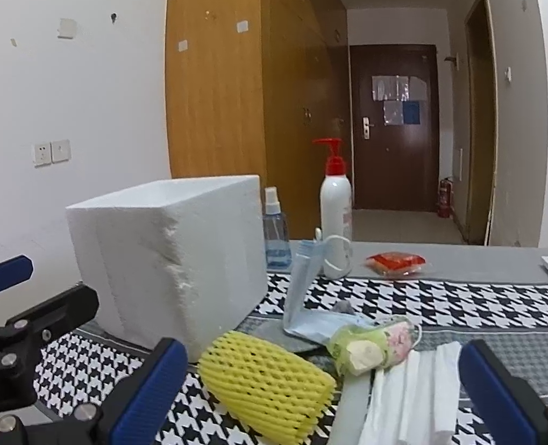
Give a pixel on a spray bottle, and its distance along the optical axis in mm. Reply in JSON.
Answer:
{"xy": [275, 230], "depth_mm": 525}

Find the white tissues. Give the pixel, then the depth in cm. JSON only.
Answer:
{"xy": [408, 402], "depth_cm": 20.7}

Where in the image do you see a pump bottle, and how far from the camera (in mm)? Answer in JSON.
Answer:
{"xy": [336, 203], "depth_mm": 443}

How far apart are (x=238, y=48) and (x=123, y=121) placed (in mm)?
651

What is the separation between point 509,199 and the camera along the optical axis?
4.886ft

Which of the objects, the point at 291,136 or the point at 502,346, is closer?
the point at 502,346

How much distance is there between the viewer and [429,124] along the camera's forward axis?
340.2 cm

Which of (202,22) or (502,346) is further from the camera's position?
(202,22)

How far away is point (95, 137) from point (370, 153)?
10.401 feet

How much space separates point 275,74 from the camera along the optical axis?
1.62 metres

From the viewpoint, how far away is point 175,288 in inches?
11.08

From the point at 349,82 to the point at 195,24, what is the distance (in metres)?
2.56

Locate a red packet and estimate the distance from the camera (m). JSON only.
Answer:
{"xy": [396, 264], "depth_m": 0.445}

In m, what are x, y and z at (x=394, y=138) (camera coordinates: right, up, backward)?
(1.384, 1.004, -3.606)

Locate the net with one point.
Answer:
[268,392]

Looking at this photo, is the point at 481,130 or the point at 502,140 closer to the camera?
the point at 502,140

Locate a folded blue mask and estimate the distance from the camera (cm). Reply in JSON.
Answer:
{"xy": [324, 324], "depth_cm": 31.7}

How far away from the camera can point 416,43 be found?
3.20 m

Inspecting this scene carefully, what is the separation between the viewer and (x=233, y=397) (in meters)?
0.23

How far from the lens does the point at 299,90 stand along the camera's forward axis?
6.482 feet

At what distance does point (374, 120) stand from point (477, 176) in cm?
158.8

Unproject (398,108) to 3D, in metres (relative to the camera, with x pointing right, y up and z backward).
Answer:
(1.410, 1.355, -3.493)

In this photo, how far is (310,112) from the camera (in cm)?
222.7
